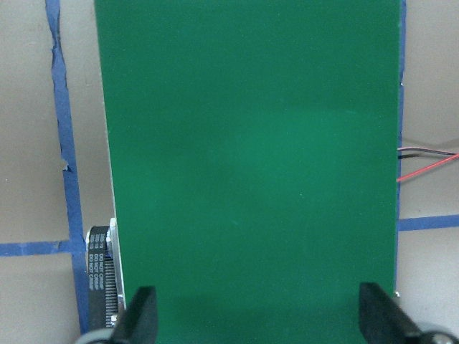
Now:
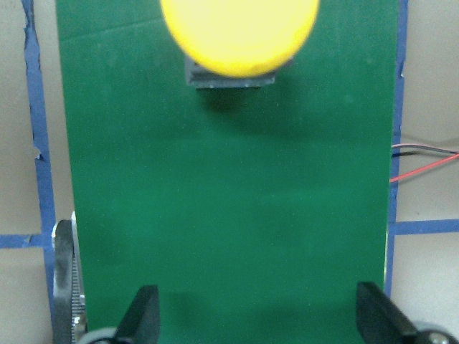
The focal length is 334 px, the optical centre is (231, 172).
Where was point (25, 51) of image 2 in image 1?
[52, 70]
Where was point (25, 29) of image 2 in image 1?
[52, 50]
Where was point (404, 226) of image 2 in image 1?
[406, 223]
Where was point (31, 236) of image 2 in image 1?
[60, 242]
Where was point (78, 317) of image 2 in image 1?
[115, 315]
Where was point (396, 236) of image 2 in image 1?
[399, 232]
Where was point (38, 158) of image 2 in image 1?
[66, 170]
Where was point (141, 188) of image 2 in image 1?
[173, 196]
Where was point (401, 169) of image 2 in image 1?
[403, 170]
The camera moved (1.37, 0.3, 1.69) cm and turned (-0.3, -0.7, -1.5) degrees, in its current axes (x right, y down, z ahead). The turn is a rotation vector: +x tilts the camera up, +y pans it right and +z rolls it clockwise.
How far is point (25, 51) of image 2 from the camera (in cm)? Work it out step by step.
Match in image 1: (52, 70)
Lens distortion: small
With the camera's turn undone = (52, 70) rotated by (0.3, 0.7, 1.5) degrees = (60, 64)
Disparity in x = 60 - 25 = 35 px
Pixels from centre = 60 - 231 = -171 px
Depth = (focal length * move right - pixels from centre * move ahead) / disparity = (334 * 1.37 - (-171) * 1.69) / 35 = (457.58 - (-288.99)) / 35 = 746.57 / 35 = 21.3 cm
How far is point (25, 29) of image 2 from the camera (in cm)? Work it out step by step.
Match in image 1: (52, 50)
Lens distortion: small
With the camera's turn undone = (52, 50) rotated by (0.3, 0.7, 1.5) degrees = (60, 44)
Disparity in x = 60 - 25 = 35 px
Pixels from centre = 60 - 231 = -171 px
Depth = (focal length * move right - pixels from centre * move ahead) / disparity = (334 * 1.37 - (-171) * 1.69) / 35 = (457.58 - (-288.99)) / 35 = 746.57 / 35 = 21.3 cm
